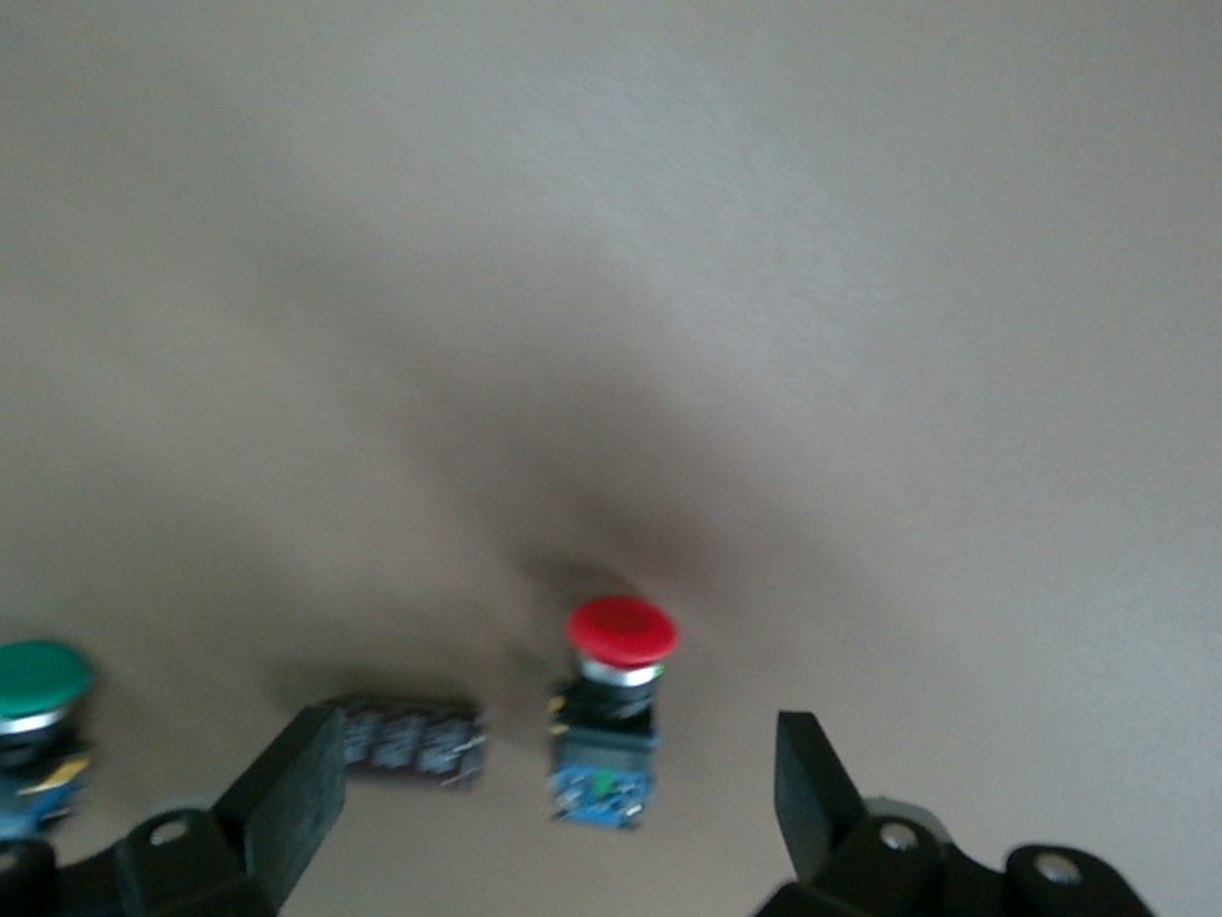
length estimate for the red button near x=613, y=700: 8.5 cm
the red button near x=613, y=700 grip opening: 3.9 cm
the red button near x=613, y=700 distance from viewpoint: 25.9 cm
